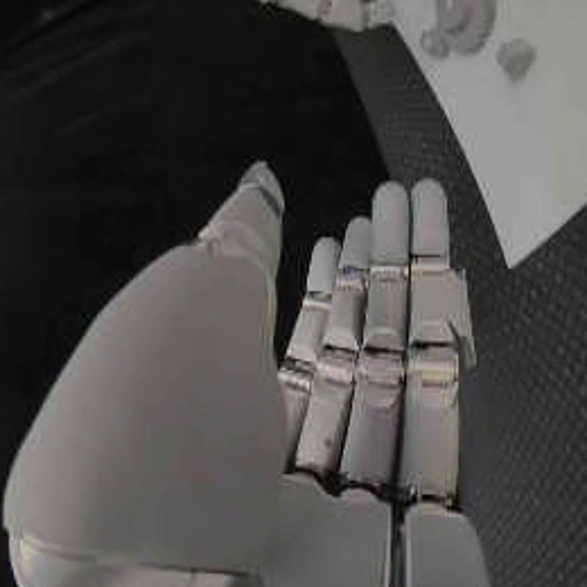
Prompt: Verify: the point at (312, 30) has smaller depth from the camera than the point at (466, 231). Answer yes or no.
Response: no

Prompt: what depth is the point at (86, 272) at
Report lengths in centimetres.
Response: approximately 64.5 cm

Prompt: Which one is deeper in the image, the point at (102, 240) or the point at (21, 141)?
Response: the point at (21, 141)

